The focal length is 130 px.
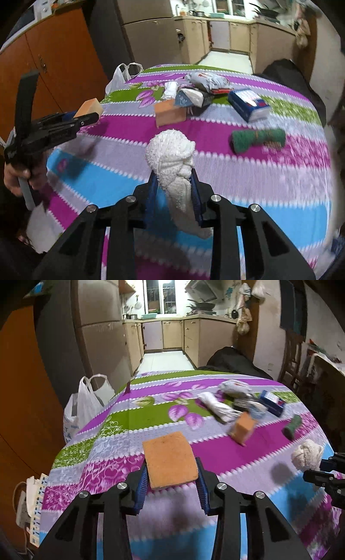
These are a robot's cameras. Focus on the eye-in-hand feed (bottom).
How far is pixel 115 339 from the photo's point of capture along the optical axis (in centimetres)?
75.5

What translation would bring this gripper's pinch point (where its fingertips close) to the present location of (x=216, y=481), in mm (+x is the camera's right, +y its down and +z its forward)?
(32, 4, -46)

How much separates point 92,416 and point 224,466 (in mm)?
480

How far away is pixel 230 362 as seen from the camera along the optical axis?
106.6cm

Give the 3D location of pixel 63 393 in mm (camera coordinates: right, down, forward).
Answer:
(-642, -199, 573)

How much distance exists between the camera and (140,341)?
1929mm

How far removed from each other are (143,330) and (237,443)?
3.061 metres

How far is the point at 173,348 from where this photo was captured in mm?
2654

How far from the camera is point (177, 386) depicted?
332mm

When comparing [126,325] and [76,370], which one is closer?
[76,370]

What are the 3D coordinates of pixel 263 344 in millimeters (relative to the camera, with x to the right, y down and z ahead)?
(1018, -913, 996)

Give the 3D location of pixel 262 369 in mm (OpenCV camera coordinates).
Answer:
(1092, -696, 1220)

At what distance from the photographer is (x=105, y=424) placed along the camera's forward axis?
24.2 centimetres

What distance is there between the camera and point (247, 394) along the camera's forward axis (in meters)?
0.242

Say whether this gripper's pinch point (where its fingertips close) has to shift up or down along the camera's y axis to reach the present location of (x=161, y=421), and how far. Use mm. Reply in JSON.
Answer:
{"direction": "up", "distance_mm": 44}

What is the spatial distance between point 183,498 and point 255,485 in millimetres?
101

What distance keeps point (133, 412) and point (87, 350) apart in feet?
1.731

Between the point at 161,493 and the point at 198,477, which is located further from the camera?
the point at 161,493

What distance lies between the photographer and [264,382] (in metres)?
0.369

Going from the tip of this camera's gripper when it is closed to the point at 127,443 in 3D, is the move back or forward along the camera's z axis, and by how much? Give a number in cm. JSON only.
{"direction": "forward", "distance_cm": 7.7}

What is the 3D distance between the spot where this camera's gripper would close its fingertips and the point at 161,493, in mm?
53

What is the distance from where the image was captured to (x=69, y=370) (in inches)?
19.72

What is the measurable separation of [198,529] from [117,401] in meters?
0.303

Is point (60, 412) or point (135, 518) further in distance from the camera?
point (60, 412)

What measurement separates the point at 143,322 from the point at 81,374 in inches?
99.95

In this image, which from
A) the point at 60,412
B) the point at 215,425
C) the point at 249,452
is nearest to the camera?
the point at 249,452

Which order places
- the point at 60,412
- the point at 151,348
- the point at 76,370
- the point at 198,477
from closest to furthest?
the point at 198,477, the point at 76,370, the point at 60,412, the point at 151,348
